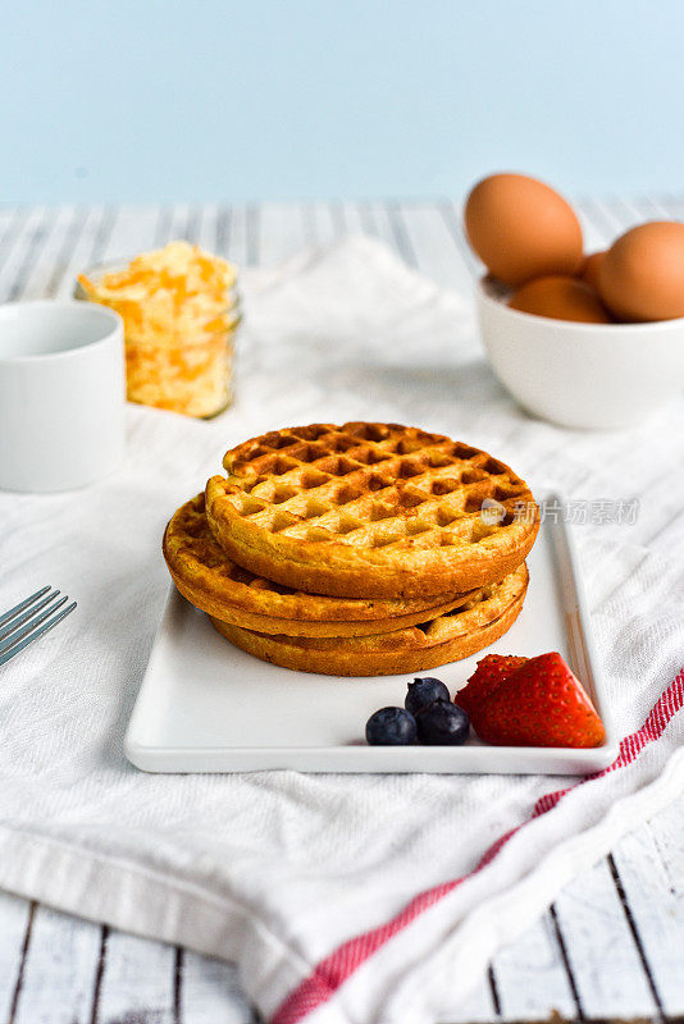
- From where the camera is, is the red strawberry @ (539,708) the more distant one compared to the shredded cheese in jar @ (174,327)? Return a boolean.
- false
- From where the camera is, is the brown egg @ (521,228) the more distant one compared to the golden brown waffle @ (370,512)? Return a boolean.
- true
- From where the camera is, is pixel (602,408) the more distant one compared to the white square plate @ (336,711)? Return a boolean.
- true
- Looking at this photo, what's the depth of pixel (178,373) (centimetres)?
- 73.5 centimetres or so.
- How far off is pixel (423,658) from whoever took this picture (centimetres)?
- The camera is 52.6 centimetres from pixel (423,658).
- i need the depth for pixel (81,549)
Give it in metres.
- Looks like 0.624 metres.
